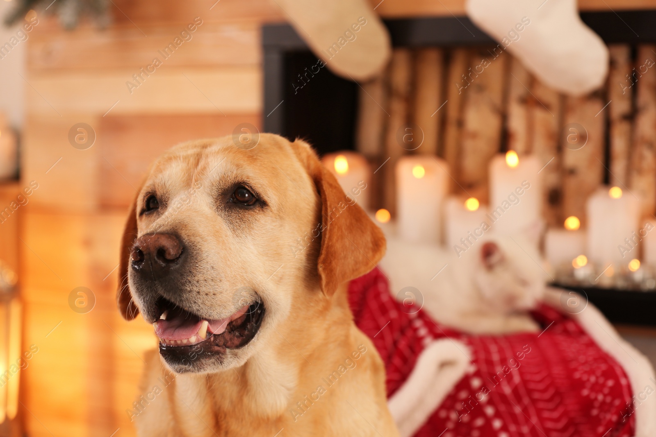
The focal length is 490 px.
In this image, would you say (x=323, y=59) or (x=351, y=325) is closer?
(x=351, y=325)

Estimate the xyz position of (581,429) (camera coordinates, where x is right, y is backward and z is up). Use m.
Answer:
(0.77, -1.50, -0.64)

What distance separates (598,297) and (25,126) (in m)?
2.72

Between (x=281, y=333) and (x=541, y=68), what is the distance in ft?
4.57

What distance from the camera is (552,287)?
217 centimetres

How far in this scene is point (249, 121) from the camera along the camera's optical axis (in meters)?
2.03

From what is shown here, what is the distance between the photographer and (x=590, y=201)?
7.26 feet

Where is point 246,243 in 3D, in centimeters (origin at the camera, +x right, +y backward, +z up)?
(-16, -94, -5)

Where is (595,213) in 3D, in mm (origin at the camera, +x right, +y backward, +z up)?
(1191, -2189, 24)

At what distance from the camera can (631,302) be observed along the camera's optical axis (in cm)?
208

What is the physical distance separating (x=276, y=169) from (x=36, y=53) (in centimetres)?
193

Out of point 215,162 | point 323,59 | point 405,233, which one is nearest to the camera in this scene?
point 215,162

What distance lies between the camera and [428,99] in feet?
8.39

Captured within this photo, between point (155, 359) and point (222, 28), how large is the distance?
4.84 ft

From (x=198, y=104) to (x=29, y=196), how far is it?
97cm

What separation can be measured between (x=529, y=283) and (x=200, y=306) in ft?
4.88

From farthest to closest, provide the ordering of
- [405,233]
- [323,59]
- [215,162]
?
[405,233], [323,59], [215,162]

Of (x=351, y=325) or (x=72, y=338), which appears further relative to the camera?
(x=72, y=338)

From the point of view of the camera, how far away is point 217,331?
883mm

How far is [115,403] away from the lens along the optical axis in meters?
2.18

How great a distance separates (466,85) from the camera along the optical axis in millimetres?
2512

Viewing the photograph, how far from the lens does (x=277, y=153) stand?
1014 mm

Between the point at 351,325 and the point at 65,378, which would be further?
the point at 65,378
